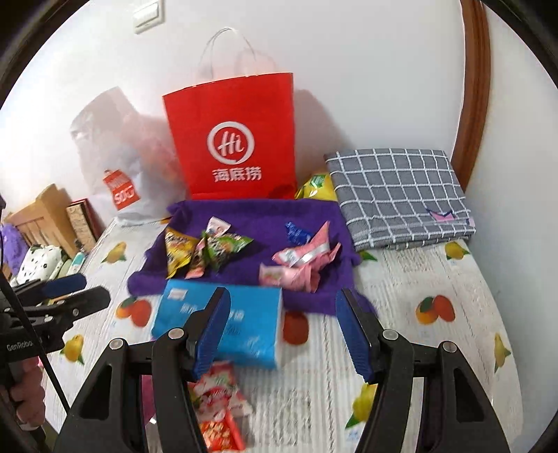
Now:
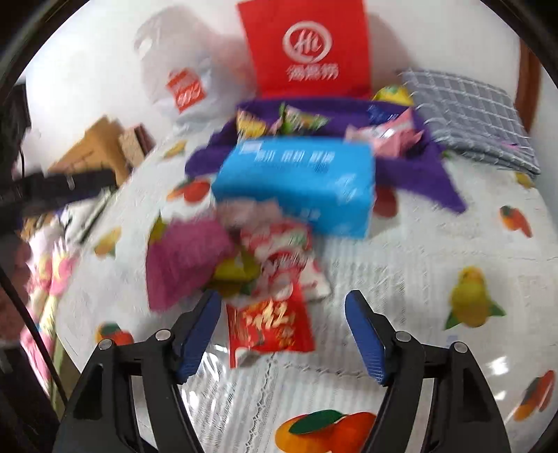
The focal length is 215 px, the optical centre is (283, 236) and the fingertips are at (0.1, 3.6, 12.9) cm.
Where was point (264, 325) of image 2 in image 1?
[210, 437]
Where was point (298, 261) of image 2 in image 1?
[226, 393]
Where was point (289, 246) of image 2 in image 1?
[218, 386]
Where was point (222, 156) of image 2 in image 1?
[156, 283]
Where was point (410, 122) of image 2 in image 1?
[324, 244]
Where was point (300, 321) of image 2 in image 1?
[233, 433]
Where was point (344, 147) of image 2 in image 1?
[255, 297]
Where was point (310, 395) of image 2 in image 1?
out of view
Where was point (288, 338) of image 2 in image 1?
[227, 444]
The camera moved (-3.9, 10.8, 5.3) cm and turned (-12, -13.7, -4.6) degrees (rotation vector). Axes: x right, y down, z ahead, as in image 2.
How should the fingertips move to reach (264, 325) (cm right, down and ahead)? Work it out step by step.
In image 1: (210, 437)
Lens distortion: too large to triangulate
Depth by eye: about 14.2 cm
Right of the camera: about -1.3 cm
Down from the camera: about 6.2 cm
From the fingertips = (right, down, depth) - fingertips = (-1.3, 6.2, 14.2) - (0.1, 3.6, 12.9) = (-1.4, 2.6, 1.3) cm
Is that point where the fingertips would close? no
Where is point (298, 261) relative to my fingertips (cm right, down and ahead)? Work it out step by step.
In image 1: (226, 393)
Lens distortion: too large to triangulate
Depth by eye: about 17.8 cm
Right of the camera = (x - centre x) * depth / focal length = (298 - 283) * 17.8 / 215 = 1.2 cm
Down from the camera = (y - centre y) * depth / focal length = (261 - 236) * 17.8 / 215 = 2.1 cm
From the fingertips = (right, down, depth) - fingertips = (1.2, 2.1, 17.8) - (0.1, 3.6, 12.9) = (1.1, -1.5, 4.9) cm
Is that point where the fingertips would close? no
